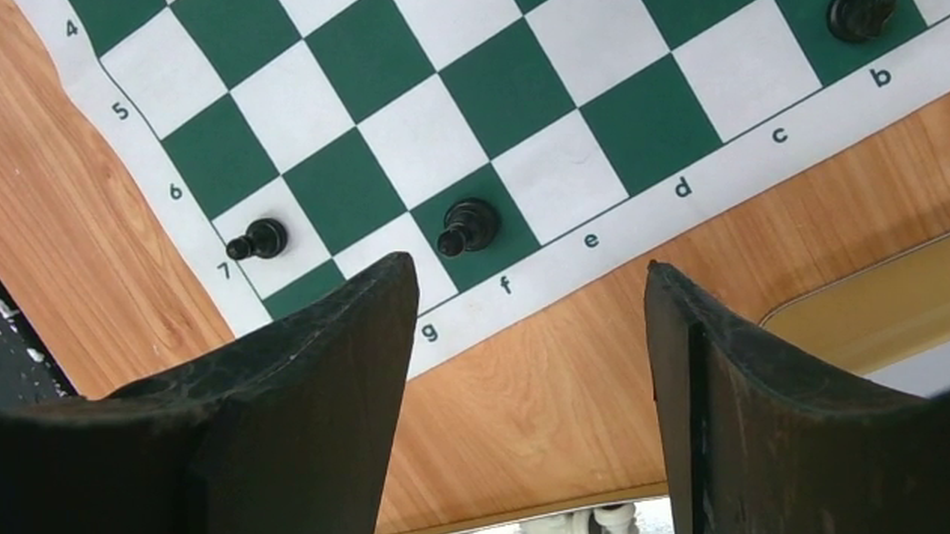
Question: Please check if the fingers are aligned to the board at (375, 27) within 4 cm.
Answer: No.

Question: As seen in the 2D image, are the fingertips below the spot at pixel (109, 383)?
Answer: No.

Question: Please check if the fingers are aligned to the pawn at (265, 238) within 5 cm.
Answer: No.

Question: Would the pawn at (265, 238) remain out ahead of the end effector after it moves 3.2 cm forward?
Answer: Yes.

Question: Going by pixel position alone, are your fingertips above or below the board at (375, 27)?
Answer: Below.

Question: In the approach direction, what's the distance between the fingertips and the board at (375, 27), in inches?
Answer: 4.4

